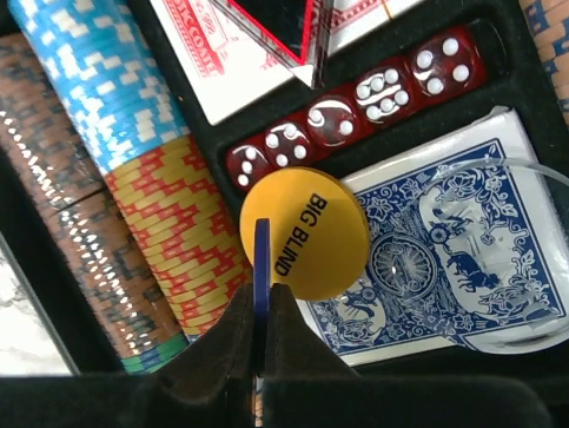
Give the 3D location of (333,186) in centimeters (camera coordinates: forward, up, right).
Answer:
(14.9, 0.9, 1.6)

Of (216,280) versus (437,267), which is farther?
(216,280)

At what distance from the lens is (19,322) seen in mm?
311

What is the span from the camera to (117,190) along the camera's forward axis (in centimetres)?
16.9

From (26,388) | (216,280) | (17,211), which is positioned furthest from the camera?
(17,211)

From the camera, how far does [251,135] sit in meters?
0.165

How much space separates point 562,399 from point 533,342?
0.016 m

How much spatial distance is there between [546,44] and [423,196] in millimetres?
49

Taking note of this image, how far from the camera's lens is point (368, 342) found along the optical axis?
0.163m

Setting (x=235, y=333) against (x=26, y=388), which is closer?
(x=26, y=388)

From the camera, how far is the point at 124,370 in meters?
0.215

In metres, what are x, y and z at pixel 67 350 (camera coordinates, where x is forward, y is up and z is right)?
(0.207, -0.062, -0.099)

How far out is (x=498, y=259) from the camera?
0.132m

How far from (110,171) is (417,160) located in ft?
0.347

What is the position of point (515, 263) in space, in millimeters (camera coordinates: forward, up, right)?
(130, -14, 65)

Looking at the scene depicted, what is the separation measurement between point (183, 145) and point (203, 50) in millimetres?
33

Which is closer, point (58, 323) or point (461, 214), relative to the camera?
point (461, 214)

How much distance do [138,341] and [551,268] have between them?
154 mm

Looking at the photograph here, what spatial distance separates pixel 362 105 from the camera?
0.472ft

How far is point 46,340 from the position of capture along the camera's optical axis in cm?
30.4

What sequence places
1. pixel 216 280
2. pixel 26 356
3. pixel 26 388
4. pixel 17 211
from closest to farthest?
pixel 26 388 → pixel 216 280 → pixel 17 211 → pixel 26 356

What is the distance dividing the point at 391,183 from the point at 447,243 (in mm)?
25

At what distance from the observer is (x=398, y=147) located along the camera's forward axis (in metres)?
0.147
